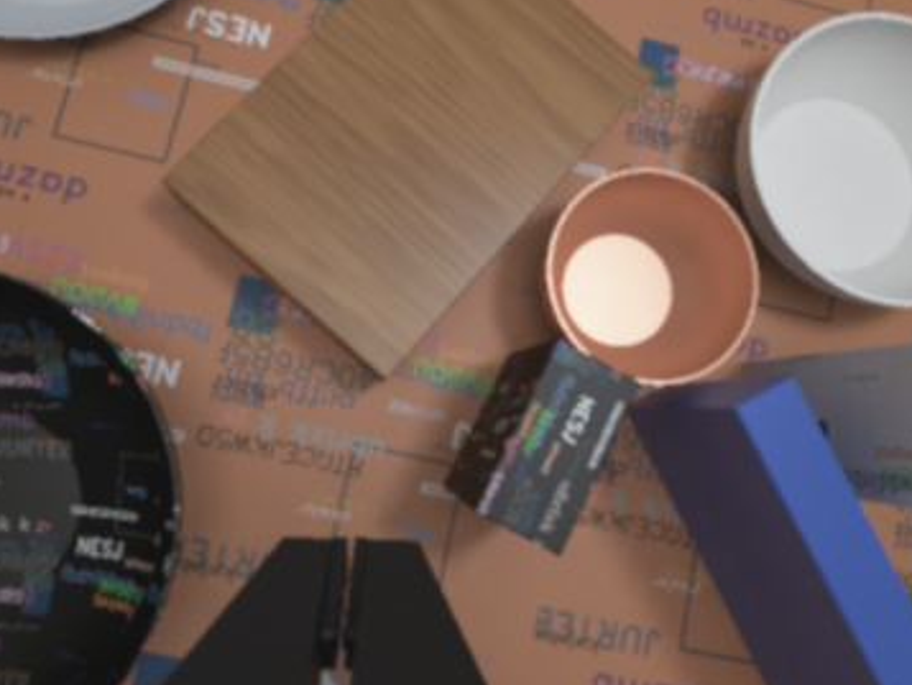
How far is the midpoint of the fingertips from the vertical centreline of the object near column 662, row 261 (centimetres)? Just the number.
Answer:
14
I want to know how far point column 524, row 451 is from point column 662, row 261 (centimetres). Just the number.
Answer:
14
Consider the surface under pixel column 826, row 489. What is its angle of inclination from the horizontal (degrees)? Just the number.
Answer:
0
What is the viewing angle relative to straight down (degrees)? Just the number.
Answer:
10
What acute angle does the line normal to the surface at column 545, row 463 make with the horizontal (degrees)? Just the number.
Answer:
90
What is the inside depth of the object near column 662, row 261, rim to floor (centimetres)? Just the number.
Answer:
4
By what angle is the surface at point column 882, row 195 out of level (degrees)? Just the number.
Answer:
0
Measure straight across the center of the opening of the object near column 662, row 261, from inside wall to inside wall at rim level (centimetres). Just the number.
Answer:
9
